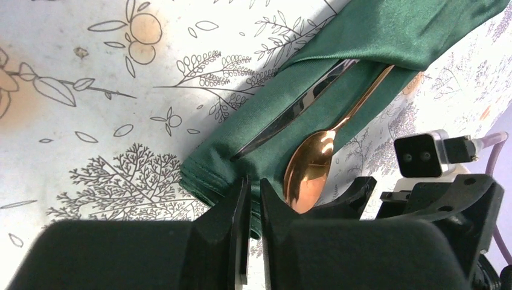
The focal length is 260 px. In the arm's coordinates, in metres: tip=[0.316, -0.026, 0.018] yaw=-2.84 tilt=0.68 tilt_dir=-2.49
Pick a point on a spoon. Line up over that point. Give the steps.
Spoon: at (306, 172)
Where the gripper would land: (253, 180)
Error right in the picture ≈ 0.033 m
Error up in the picture ≈ -0.005 m, ignoring height (the point only appears above the landing spot because of the viewpoint)
Picture right, in the arm's axes = (cos(yaw), sin(yaw)) = (cos(-2.84), sin(-2.84)) = (-0.955, -0.297)
Picture up, in the arm's axes = (-sin(yaw), cos(yaw)) = (0.297, -0.955)
Move = error right × picture right + error up × picture up = 0.033 × (-0.955, -0.297) + (-0.005) × (0.297, -0.955) = (-0.033, -0.005) m
Target = tip + move = (0.316, -0.026) + (-0.033, -0.005) = (0.283, -0.031) m
Distance to move = √((-0.033)² + (-0.005)²) = 0.033 m
Lined up already (within 0.02 m)? 0.033 ≥ 0.02, so no
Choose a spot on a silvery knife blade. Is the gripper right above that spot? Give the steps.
Silvery knife blade: at (299, 106)
Where the gripper would land: (253, 180)
Error right in the picture ≈ 0.030 m
Error up in the picture ≈ 0.039 m
Picture right, in the arm's axes = (cos(yaw), sin(yaw)) = (cos(-2.84), sin(-2.84)) = (-0.955, -0.297)
Picture up, in the arm's axes = (-sin(yaw), cos(yaw)) = (0.297, -0.955)
Move = error right × picture right + error up × picture up = 0.030 × (-0.955, -0.297) + 0.039 × (0.297, -0.955) = (-0.017, -0.046) m
Target = tip + move = (0.316, -0.026) + (-0.017, -0.046) = (0.299, -0.072) m
Distance to move = √((-0.017)² + (-0.046)²) = 0.049 m
Lined up (within 0.02 m)? 0.049 ≥ 0.02, so no
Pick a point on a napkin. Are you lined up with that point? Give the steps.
Napkin: at (399, 32)
Where the gripper would land: (253, 180)
Error right in the picture ≈ 0.097 m
Error up in the picture ≈ 0.068 m
Picture right, in the arm's axes = (cos(yaw), sin(yaw)) = (cos(-2.84), sin(-2.84)) = (-0.955, -0.297)
Picture up, in the arm's axes = (-sin(yaw), cos(yaw)) = (0.297, -0.955)
Move = error right × picture right + error up × picture up = 0.097 × (-0.955, -0.297) + 0.068 × (0.297, -0.955) = (-0.072, -0.094) m
Target = tip + move = (0.316, -0.026) + (-0.072, -0.094) = (0.244, -0.120) m
Distance to move = √((-0.072)² + (-0.094)²) = 0.118 m
Lined up (within 0.02 m)? 0.118 ≥ 0.02, so no
